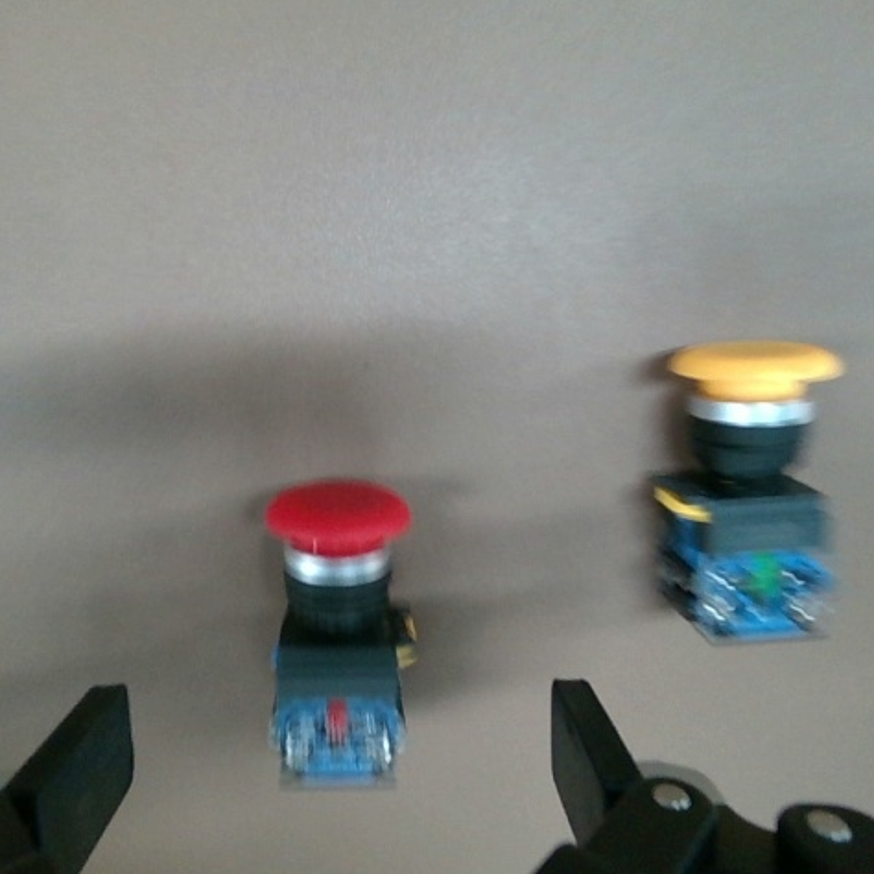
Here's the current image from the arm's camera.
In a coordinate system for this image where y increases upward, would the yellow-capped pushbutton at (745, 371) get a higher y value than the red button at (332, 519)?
yes
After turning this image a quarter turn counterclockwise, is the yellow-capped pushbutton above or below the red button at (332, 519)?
above
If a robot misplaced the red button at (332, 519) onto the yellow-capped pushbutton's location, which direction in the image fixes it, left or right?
left
